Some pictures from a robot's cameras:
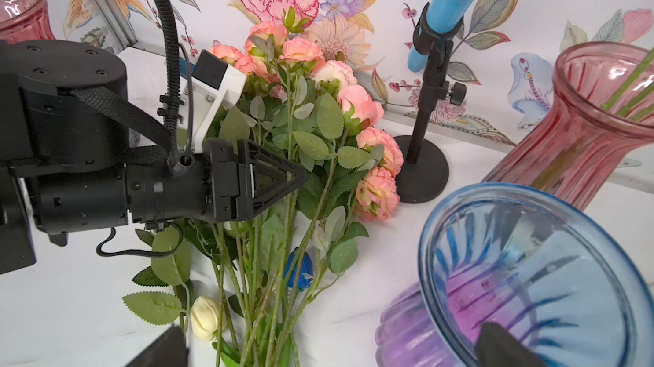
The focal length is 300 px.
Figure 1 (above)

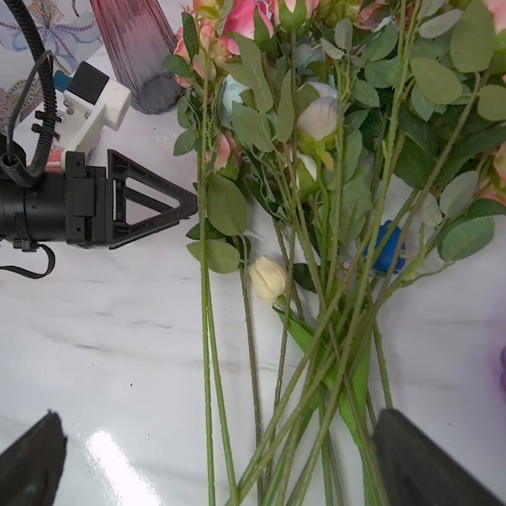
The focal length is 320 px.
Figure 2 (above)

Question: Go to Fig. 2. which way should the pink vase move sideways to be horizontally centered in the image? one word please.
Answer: Right.

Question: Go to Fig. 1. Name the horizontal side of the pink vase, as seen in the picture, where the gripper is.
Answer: Left.

